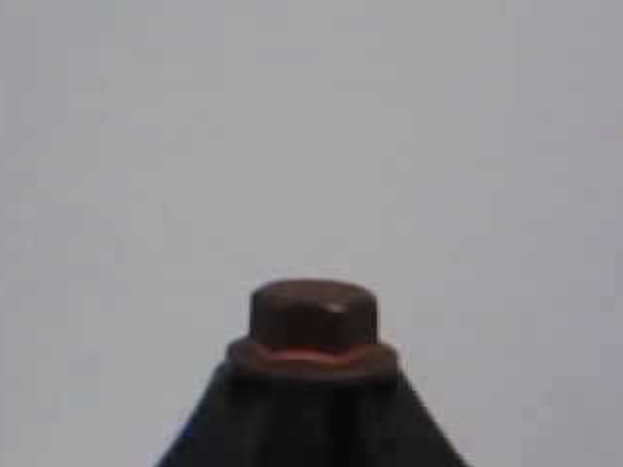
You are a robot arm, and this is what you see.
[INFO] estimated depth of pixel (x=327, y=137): 27.4 inches
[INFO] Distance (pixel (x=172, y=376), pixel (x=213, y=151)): 7.1 inches
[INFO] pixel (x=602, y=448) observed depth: 27.3 inches
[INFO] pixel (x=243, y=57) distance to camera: 27.5 inches
